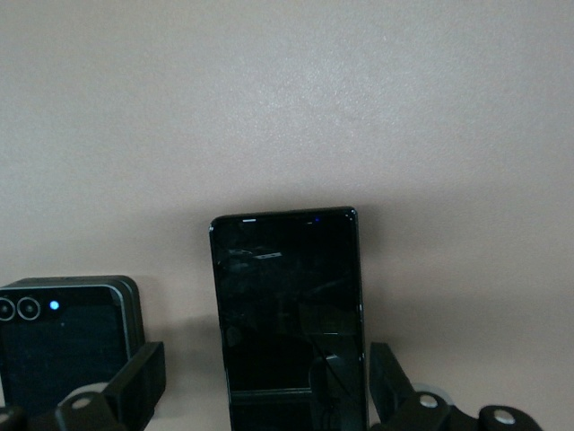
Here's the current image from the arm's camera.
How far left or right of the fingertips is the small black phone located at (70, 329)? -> 10.1 cm left.
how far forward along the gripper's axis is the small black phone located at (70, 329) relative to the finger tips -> 1.1 cm.
